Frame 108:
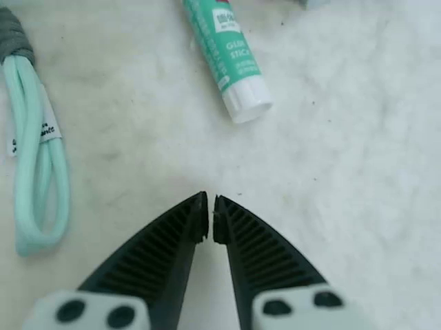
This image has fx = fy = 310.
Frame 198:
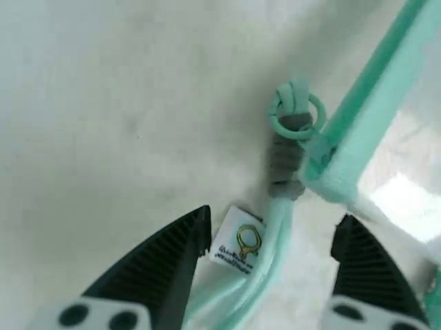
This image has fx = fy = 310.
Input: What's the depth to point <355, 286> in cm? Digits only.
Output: 8.8
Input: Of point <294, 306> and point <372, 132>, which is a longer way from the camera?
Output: point <294, 306>
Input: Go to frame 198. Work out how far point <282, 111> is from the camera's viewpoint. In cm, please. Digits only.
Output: 14.3
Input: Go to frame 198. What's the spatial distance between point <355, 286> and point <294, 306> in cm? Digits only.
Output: 8.8
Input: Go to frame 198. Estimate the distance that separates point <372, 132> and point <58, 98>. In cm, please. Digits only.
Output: 13.7
